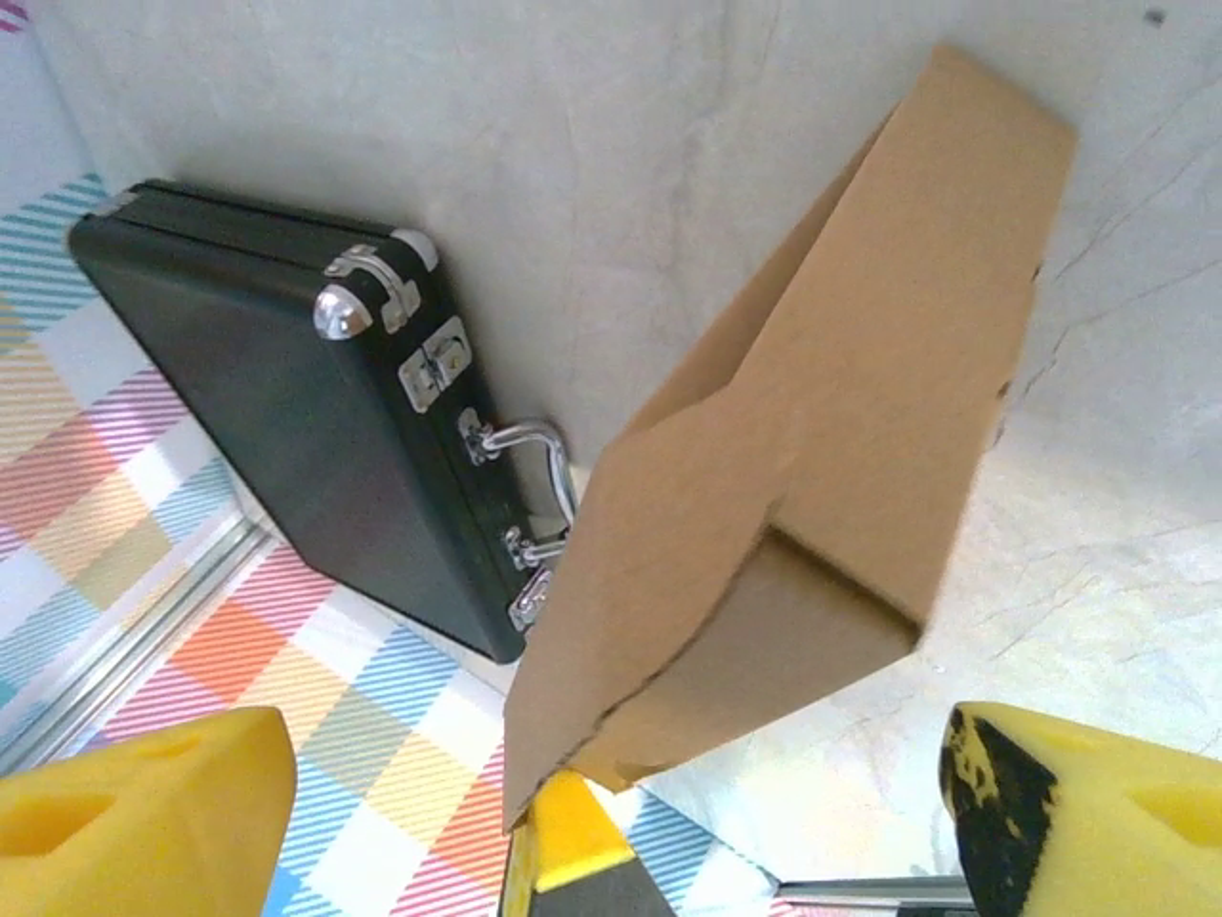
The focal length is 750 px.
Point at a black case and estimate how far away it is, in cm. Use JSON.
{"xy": [222, 281], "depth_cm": 31.6}
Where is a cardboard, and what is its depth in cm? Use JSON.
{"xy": [753, 564], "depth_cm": 9.6}
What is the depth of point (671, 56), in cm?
21.2
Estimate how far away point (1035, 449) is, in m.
0.242
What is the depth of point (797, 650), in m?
0.110
